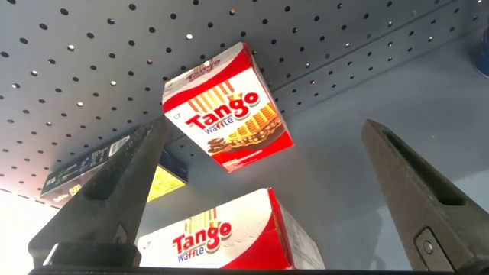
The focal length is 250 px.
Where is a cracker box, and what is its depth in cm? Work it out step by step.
Position in the image: (219, 107)
Edge pixels: (185, 133), (269, 92)
Size in the image = sqrt((269 - 185)^2 + (133 - 92)^2) = 93 px
Real size: about 9.9 cm
Depth = focal length * real size / size in the image = 250 * 9.9 / 93 = 26.6 cm
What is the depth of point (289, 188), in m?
0.293
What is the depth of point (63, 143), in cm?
31.9
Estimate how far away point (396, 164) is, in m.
0.093
